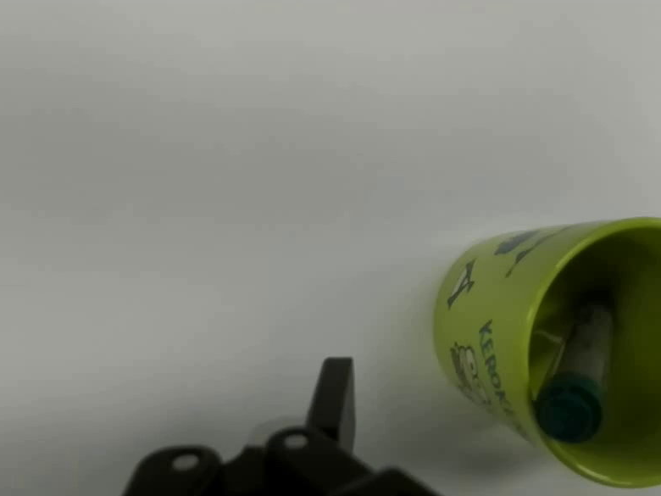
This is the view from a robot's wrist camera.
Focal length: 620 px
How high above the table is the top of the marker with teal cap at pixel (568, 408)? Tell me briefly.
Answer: Its top is 11.2 centimeters up.
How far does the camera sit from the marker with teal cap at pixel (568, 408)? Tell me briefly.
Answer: The marker with teal cap at pixel (568, 408) sits about 16.5 centimeters away.
